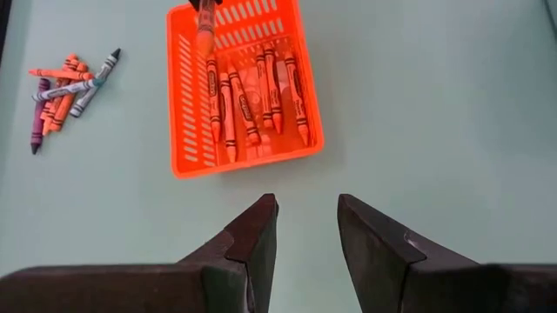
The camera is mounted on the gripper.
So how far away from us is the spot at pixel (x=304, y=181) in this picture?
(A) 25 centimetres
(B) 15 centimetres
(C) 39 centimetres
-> (A) 25 centimetres
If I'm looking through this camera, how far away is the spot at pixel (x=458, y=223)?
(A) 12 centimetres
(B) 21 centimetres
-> (B) 21 centimetres
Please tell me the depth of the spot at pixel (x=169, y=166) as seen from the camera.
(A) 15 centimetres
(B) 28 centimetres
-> (B) 28 centimetres
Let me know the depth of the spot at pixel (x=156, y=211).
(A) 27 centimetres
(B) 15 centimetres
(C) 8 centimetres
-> (A) 27 centimetres
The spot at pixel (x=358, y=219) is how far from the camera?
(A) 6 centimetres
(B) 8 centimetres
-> (B) 8 centimetres
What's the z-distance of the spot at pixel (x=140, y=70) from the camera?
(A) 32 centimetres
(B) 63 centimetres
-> (A) 32 centimetres
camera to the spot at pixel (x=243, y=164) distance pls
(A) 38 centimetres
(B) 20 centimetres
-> (B) 20 centimetres
